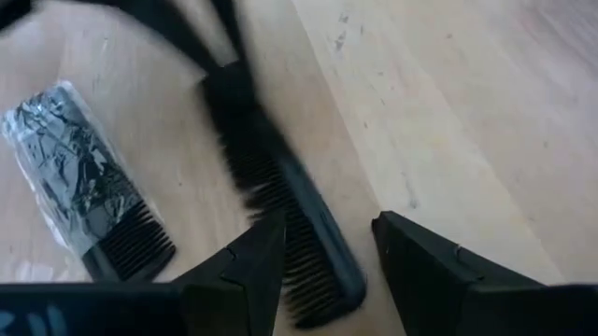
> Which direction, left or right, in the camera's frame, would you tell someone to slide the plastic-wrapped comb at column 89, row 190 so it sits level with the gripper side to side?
right
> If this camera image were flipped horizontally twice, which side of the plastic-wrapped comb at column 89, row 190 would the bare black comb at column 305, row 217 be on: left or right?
right
